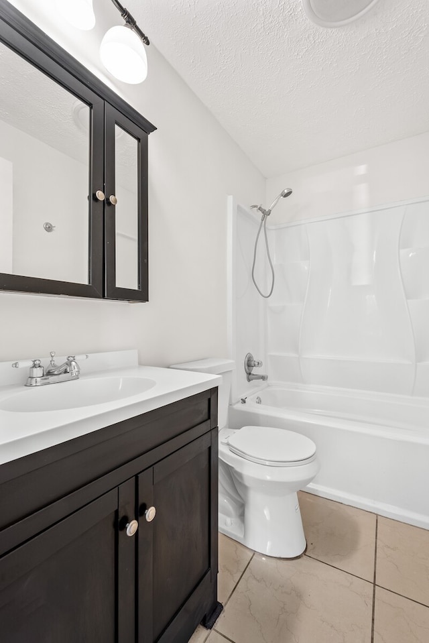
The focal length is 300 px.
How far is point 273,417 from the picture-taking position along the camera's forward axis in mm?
1924

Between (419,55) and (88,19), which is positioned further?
(419,55)

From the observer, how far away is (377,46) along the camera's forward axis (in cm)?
148

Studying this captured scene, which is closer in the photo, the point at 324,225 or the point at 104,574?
the point at 104,574

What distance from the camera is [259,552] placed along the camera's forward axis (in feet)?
4.58

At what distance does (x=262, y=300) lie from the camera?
276 centimetres

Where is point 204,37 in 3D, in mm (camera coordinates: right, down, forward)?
(-50, -1357, 1440)

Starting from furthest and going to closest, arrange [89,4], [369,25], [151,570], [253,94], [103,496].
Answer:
[253,94] > [369,25] > [89,4] > [151,570] > [103,496]

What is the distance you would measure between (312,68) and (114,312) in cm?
165

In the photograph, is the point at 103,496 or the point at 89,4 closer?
the point at 103,496

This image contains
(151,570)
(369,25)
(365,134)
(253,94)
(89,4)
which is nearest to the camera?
(151,570)

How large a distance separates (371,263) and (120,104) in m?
2.03

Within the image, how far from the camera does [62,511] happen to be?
1.88 feet

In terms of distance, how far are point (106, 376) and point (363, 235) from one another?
7.32 feet

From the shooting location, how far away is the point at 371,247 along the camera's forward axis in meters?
2.37

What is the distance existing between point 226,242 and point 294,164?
3.61 ft

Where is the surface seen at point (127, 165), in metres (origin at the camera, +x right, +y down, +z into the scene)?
(-0.35, -0.63, 1.22)

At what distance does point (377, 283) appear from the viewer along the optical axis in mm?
2336

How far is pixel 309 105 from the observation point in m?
1.88

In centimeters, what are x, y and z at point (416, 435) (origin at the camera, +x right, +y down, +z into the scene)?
(108, 61, 161)

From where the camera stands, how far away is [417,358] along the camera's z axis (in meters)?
2.19

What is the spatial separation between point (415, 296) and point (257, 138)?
1642 millimetres

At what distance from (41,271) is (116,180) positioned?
1.53 ft
